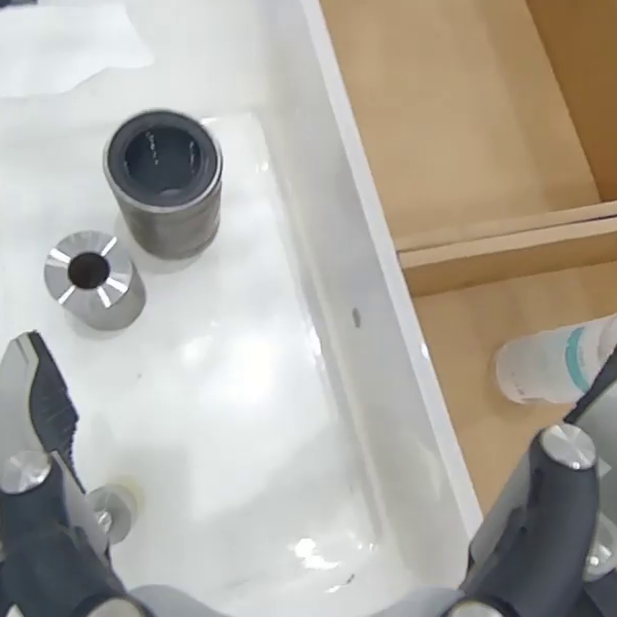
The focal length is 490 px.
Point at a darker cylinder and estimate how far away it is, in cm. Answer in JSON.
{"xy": [158, 164], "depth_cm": 23.6}
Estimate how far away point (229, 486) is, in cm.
25.8
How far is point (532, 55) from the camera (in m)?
0.36
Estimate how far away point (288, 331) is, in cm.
28.1
